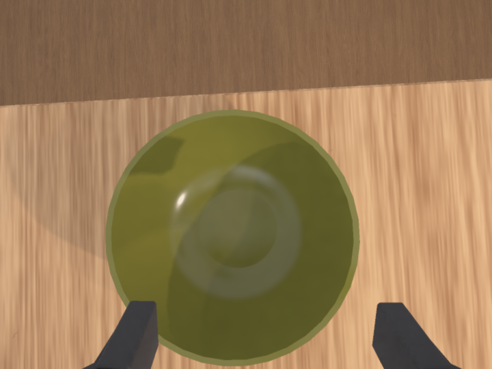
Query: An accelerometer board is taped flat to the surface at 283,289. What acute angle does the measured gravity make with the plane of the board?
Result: 40 deg
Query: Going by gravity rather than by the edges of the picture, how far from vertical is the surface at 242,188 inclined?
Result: 83 deg
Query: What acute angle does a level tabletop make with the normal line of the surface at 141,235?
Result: 29 deg
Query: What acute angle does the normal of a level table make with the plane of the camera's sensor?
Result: 86 deg
